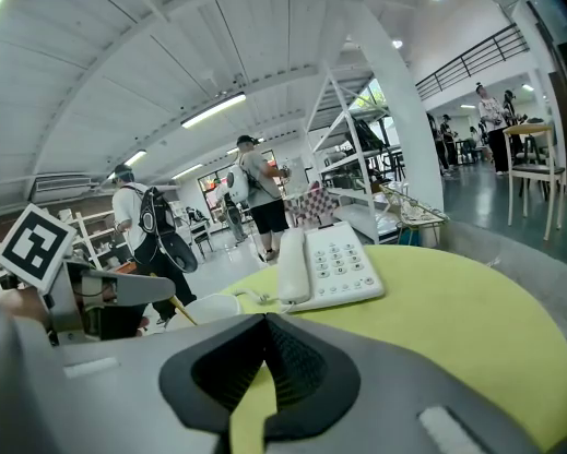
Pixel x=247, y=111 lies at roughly 3.11 meters from the camera.
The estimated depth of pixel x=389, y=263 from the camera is 0.28 meters.
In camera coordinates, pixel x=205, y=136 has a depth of 3.52 meters.
